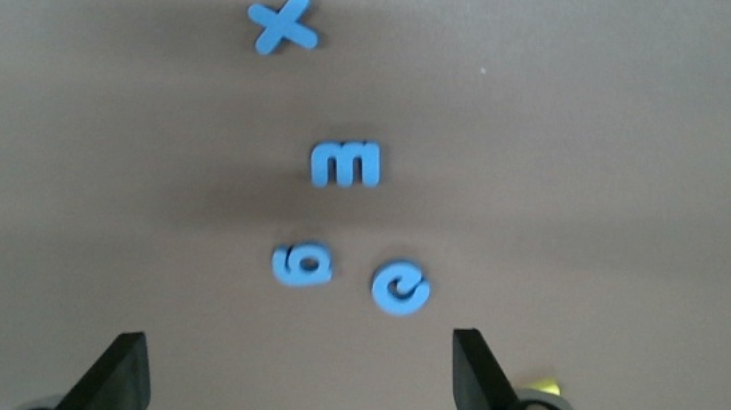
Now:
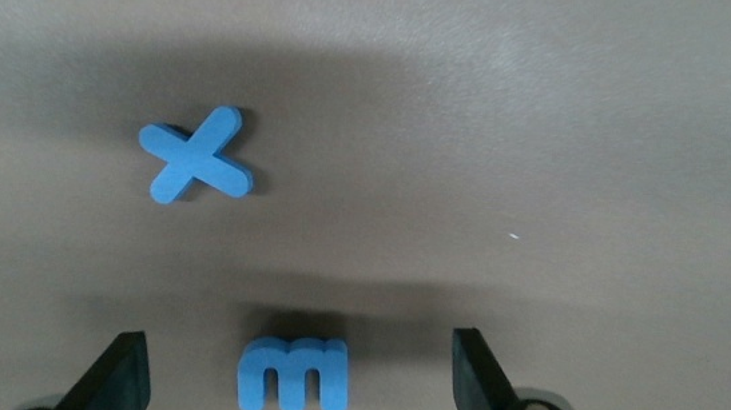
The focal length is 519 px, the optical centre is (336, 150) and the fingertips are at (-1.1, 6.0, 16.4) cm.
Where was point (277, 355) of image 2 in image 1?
[335, 148]
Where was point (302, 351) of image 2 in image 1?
[351, 144]
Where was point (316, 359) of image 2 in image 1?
[359, 149]
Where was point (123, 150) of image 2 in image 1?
[238, 21]
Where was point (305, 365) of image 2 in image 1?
[353, 153]
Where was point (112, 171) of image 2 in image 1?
[231, 35]
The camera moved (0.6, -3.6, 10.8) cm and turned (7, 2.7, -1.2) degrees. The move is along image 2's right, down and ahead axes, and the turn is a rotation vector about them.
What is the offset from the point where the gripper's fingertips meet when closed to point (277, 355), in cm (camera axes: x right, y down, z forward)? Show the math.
In image 1: (335, 148)
Lens distortion: small
With the camera's turn undone = (335, 148) rotated by (-7, -2.7, 1.2) degrees = (310, 211)
Shift in y = 211 - 355 = -144 px
Pixels from centre = 211 - 150 = 61 px
Depth = (focal length * move down - pixels from centre * move ahead) / shift = (519 * (-3.6) - 61 * 10.8) / (-144) = (-1868.4 - 658.8) / (-144) = -2527.2 / (-144) = 17.5 cm
Right of the camera = (x - centre x) * depth / focal length = (277 - 336) * 17.5 / 519 = -2.0 cm
Down from the camera = (y - centre y) * depth / focal length = (355 - 150) * 17.5 / 519 = 6.9 cm
From the fingertips = (right, down, depth) - fingertips = (-2.0, 6.9, 17.5) - (-1.1, 6.0, 16.4) = (-0.9, 0.9, 1.1) cm
Would the fingertips close on that exact spot? maybe
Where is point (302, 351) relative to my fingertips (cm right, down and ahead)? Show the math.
In image 1: (351, 144)
Lens distortion: small
With the camera's turn undone = (351, 144) rotated by (-7, -2.7, 1.2) degrees = (326, 208)
Shift in y = 208 - 351 = -143 px
Pixels from centre = 208 - 150 = 58 px
Depth = (focal length * move down - pixels from centre * move ahead) / shift = (519 * (-3.6) - 58 * 10.8) / (-143) = (-1868.4 - 626.4) / (-143) = -2494.8 / (-143) = 17.4 cm
Right of the camera = (x - centre x) * depth / focal length = (302 - 336) * 17.4 / 519 = -1.1 cm
Down from the camera = (y - centre y) * depth / focal length = (351 - 150) * 17.4 / 519 = 6.7 cm
From the fingertips = (right, down, depth) - fingertips = (-1.1, 6.7, 17.4) - (-1.1, 6.0, 16.4) = (0.0, 0.7, 1.0) cm
Would the fingertips close on that exact spot? maybe
